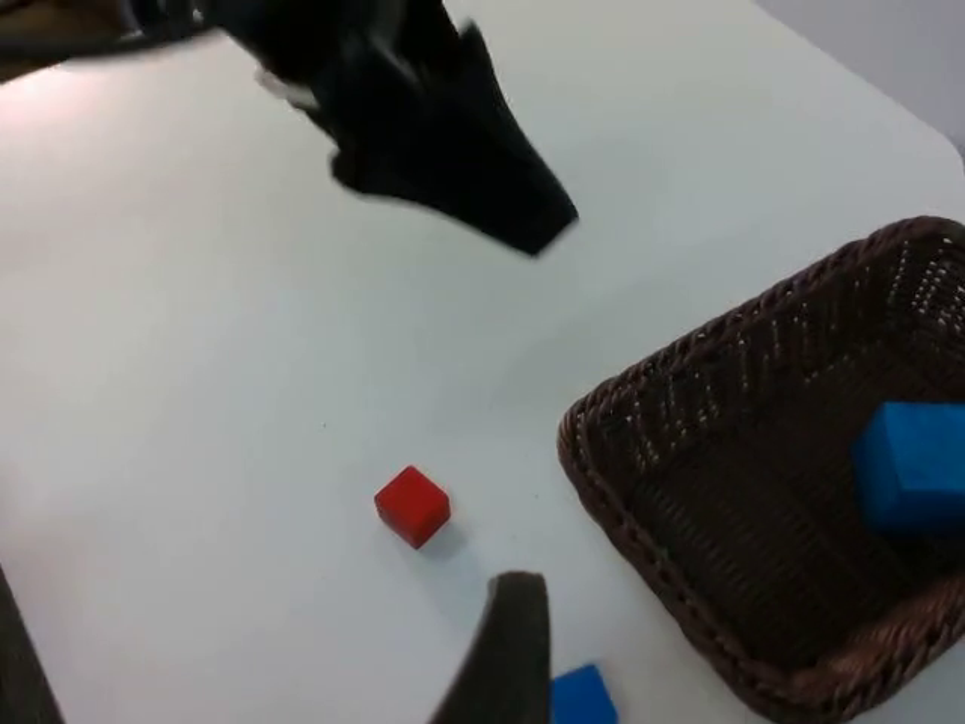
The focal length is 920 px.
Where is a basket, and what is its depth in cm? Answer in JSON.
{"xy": [704, 456], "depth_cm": 52.4}
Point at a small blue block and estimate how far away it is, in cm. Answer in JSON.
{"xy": [581, 697], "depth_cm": 43.0}
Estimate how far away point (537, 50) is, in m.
0.742
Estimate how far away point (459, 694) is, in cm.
8.6
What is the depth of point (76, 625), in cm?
48.4
